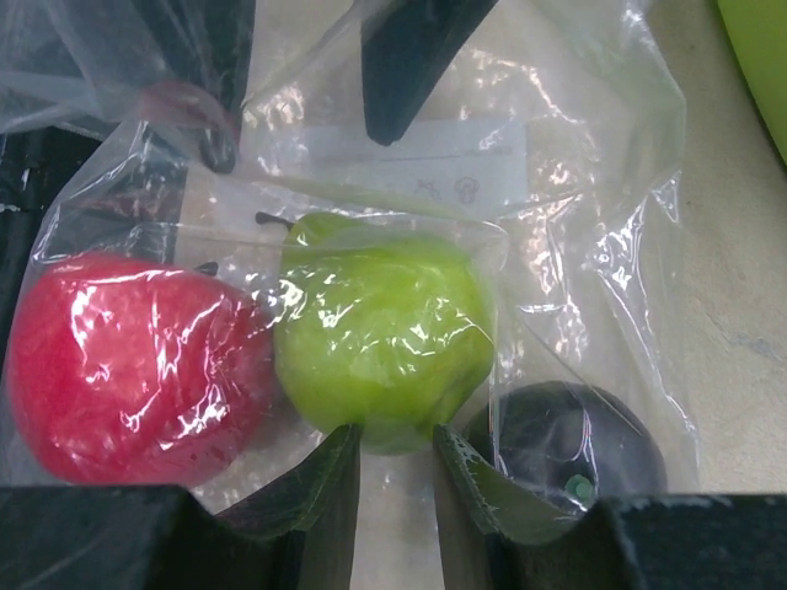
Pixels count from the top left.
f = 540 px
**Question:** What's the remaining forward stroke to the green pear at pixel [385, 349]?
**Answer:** 1.5 cm

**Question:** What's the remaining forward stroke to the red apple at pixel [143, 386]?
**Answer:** 0.5 cm

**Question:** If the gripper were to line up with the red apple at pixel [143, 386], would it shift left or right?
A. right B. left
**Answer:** B. left

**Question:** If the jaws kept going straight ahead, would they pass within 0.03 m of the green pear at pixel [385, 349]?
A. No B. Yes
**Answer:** B. Yes

